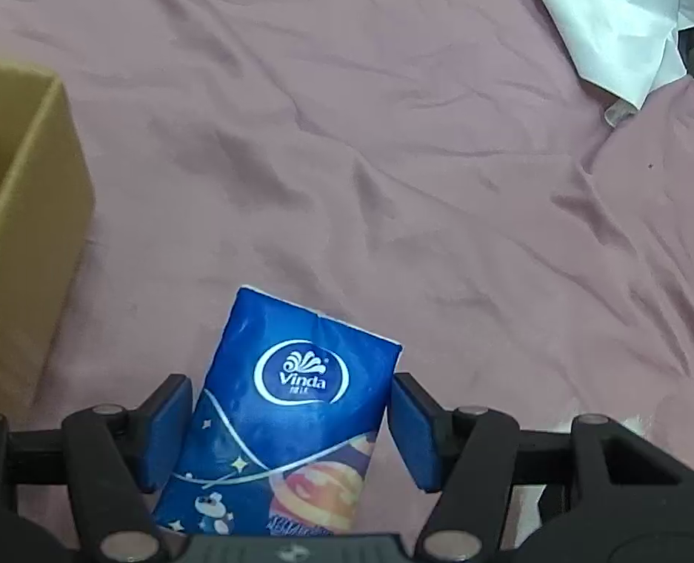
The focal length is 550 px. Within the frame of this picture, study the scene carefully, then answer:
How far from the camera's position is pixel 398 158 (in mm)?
283

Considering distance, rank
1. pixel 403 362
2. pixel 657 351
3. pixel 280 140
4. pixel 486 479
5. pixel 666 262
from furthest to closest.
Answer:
pixel 666 262 > pixel 657 351 > pixel 280 140 > pixel 403 362 > pixel 486 479

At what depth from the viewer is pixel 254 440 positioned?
0.450 ft

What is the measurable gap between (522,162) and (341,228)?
132mm

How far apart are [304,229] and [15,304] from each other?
0.442 feet

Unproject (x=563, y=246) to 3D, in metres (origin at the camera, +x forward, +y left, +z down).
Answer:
(0.296, -0.123, -0.018)

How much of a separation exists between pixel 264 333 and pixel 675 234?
31.9 cm

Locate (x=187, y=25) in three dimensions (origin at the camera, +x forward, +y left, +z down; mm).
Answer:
(277, 88, -144)

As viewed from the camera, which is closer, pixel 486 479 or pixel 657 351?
pixel 486 479

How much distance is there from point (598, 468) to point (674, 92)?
445mm

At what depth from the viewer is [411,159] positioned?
0.939 ft

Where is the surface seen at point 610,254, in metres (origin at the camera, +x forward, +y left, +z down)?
(0.307, -0.160, -0.015)

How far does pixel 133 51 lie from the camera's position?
0.859 feet

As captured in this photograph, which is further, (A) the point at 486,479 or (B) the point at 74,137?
(B) the point at 74,137

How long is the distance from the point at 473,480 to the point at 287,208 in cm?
18.8

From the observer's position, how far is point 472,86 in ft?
1.08

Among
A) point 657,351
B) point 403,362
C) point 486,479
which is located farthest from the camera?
point 657,351

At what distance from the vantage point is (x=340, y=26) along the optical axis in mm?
316

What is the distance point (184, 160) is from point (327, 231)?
75mm

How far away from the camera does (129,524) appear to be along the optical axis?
0.06 meters

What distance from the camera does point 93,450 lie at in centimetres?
8.1

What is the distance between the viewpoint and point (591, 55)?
1.198 feet
